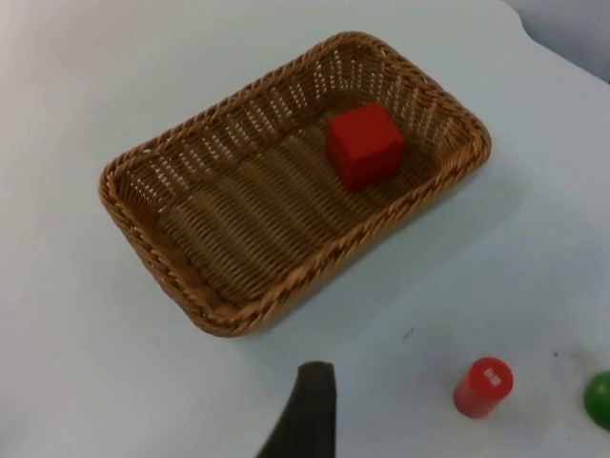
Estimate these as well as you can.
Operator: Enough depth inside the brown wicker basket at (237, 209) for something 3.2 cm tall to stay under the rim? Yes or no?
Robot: Yes
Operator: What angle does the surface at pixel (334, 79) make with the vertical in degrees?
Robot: 17
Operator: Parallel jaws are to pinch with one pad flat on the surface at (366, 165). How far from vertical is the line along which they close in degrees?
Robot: 87
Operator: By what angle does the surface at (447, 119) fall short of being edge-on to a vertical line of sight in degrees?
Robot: 15
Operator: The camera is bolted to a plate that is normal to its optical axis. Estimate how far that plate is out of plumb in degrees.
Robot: 58
